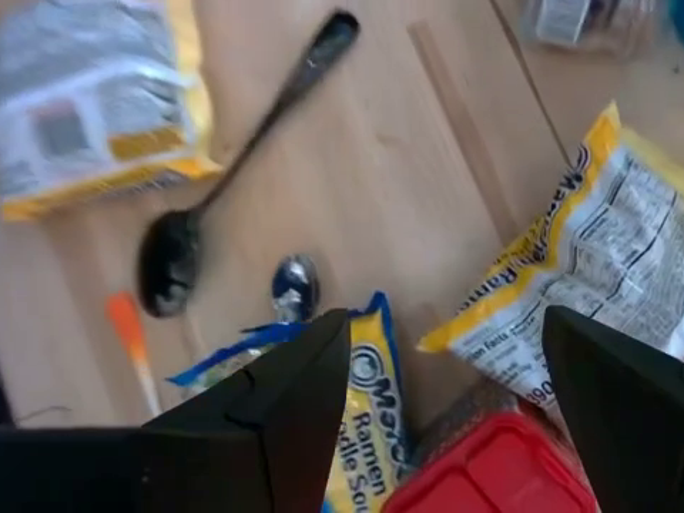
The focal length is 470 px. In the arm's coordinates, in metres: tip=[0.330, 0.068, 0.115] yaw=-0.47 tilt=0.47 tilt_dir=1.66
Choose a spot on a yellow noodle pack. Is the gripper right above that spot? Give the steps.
Yellow noodle pack: pixel (629, 271)
Where the gripper would land: (492, 306)
Error right in the picture ~ 0.051 m
Error up in the picture ~ 0.015 m
Picture right, in the arm's axes = (cos(yaw), sin(yaw)) = (cos(-0.47), sin(-0.47)) = (0.892, -0.453)
Picture up, in the arm's axes = (-sin(yaw), cos(yaw)) = (0.453, 0.892)
Move = error right * picture right + error up * picture up = 0.051 * (0.892, -0.453) + 0.015 * (0.453, 0.892) = (0.052, -0.010) m
Target = tip + move = (0.330, 0.068) + (0.052, -0.010) = (0.382, 0.058) m
Distance to move = sqrt(0.052**2 + (-0.010)**2) = 0.053 m
Lined up (within 0.02 m)? 0.053 >= 0.02, so no
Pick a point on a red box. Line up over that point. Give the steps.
Red box: pixel (508, 466)
Where the gripper would land: (492, 306)
Error right in the picture ~ 0.009 m
Error up in the picture ~ -0.049 m
Picture right, in the arm's axes = (cos(yaw), sin(yaw)) = (cos(-0.47), sin(-0.47)) = (0.892, -0.453)
Picture up, in the arm's axes = (-sin(yaw), cos(yaw)) = (0.453, 0.892)
Move = error right * picture right + error up * picture up = 0.009 * (0.892, -0.453) + (-0.049) * (0.453, 0.892) = (-0.014, -0.048) m
Target = tip + move = (0.330, 0.068) + (-0.014, -0.048) = (0.316, 0.020) m
Distance to move = sqrt((-0.014)**2 + (-0.048)**2) = 0.050 m
Lined up before the move (within 0.02 m)? 0.050 >= 0.02, so no
